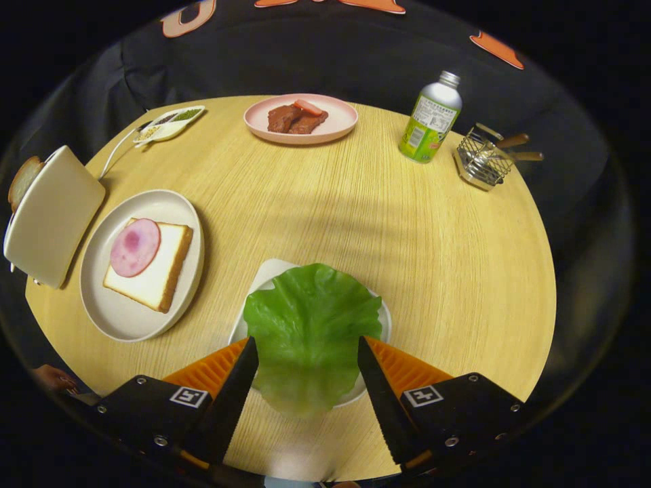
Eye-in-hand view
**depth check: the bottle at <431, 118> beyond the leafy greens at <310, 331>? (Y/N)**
Y

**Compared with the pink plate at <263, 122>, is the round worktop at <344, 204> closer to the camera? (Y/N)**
Y

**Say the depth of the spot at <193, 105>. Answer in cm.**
42.5 cm

